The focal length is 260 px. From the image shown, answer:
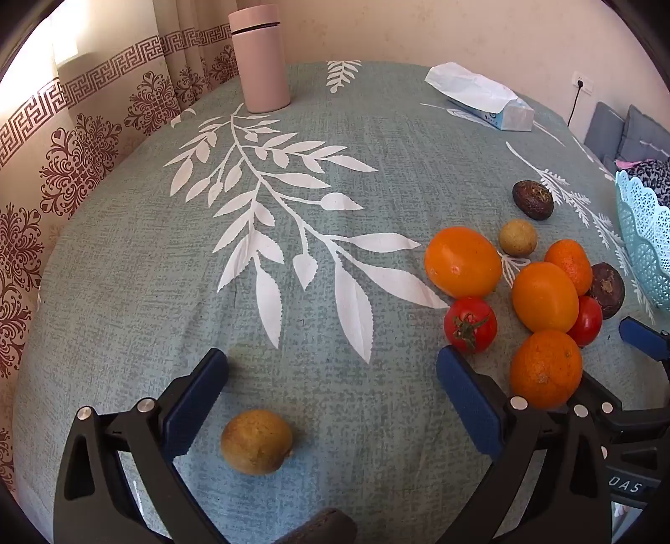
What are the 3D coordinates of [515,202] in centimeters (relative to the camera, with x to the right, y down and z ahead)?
(15.4, -6.2, 17.0)

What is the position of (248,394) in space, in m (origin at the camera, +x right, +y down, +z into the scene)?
(-0.037, 0.052, 0.101)

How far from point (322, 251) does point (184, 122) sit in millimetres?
330

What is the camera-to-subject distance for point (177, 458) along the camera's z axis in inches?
3.17

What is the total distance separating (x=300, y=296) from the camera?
0.429 feet

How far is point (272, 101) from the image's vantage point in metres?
0.283

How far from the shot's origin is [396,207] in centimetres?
16.7

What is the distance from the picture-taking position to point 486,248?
0.362ft

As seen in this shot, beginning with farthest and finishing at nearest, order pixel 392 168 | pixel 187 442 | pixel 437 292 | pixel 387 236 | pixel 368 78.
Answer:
pixel 368 78 → pixel 392 168 → pixel 387 236 → pixel 437 292 → pixel 187 442

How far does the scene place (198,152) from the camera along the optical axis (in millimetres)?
221

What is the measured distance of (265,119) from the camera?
26.0 cm

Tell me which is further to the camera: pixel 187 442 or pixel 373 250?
pixel 373 250

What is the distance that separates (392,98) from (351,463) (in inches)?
15.55

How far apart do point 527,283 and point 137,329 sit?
215 mm

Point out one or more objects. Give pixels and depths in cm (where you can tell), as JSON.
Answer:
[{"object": "tissue pack", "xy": [482, 97], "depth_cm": 23.1}, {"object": "pink tumbler", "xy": [261, 59]}, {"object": "small brownish-yellow fruit", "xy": [256, 442], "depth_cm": 7.3}, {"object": "leaf-print tablecloth", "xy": [293, 209], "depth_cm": 16.9}]

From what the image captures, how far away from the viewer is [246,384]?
10.4cm

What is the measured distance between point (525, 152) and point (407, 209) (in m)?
0.220
